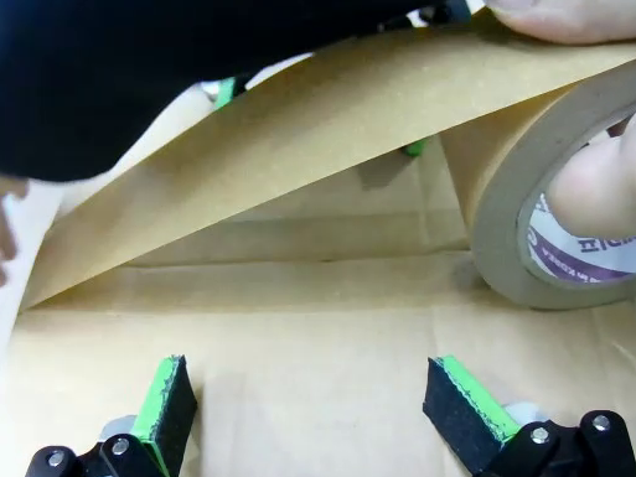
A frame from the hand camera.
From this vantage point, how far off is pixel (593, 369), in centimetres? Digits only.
22.2
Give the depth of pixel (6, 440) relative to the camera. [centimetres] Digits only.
24.8
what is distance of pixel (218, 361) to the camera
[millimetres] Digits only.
266
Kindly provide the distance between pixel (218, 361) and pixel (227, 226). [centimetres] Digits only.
11.0
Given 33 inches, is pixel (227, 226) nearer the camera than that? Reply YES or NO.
YES
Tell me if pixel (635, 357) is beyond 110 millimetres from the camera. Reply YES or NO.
YES
